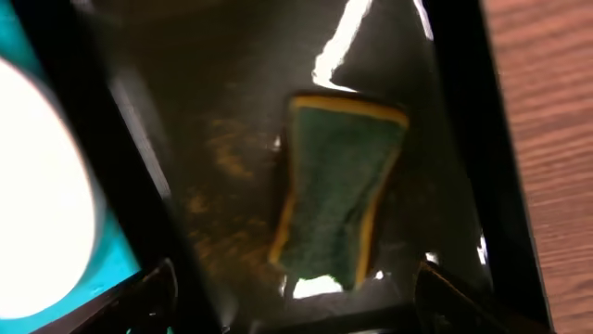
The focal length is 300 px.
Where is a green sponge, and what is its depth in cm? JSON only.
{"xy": [335, 189], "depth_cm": 14.7}
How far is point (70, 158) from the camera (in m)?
0.191
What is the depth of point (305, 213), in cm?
15.4
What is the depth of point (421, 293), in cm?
9.0
